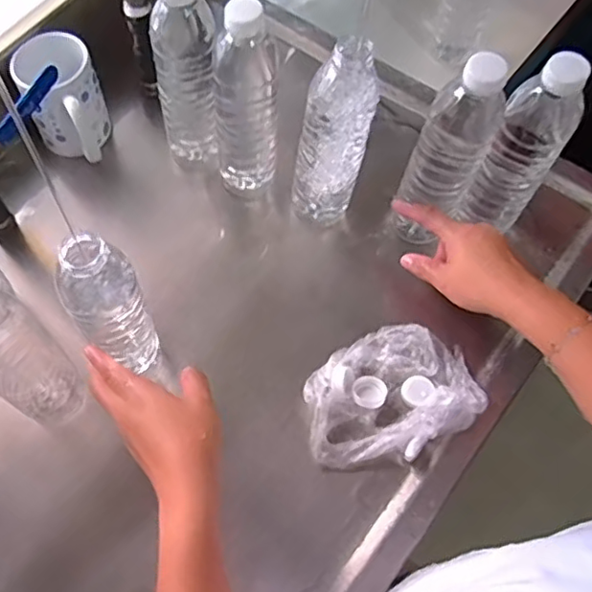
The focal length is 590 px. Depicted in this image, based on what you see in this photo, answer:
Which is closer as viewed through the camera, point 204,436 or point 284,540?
point 204,436

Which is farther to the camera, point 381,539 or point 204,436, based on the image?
point 381,539

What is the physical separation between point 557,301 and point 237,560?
351 millimetres

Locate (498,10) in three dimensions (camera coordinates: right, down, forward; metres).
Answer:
(0.260, -0.368, 0.841)

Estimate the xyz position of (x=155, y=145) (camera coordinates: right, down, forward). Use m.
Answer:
(-0.184, -0.194, 0.773)

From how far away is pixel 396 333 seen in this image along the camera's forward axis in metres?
0.59

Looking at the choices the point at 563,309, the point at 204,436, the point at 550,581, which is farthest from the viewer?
the point at 563,309

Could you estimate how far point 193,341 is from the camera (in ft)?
1.92

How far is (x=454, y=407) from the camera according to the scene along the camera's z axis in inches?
21.54

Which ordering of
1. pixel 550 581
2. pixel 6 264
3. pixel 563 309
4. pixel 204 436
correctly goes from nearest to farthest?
pixel 550 581 < pixel 204 436 < pixel 563 309 < pixel 6 264

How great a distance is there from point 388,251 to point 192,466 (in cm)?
35.1

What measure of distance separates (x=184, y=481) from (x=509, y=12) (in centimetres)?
77.0

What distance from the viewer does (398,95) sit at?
74.1 cm

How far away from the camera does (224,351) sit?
58.8cm

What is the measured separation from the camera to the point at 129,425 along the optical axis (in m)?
0.41

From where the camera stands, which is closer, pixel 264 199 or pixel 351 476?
pixel 351 476

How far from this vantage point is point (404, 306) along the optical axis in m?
0.62

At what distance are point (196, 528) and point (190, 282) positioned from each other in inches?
12.22

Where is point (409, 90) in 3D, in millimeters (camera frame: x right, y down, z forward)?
(132, -242, 748)

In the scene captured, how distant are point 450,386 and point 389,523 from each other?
0.14 m

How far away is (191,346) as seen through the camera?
1.910 ft

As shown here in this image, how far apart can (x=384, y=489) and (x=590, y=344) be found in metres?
0.21

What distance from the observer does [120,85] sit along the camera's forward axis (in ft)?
2.40
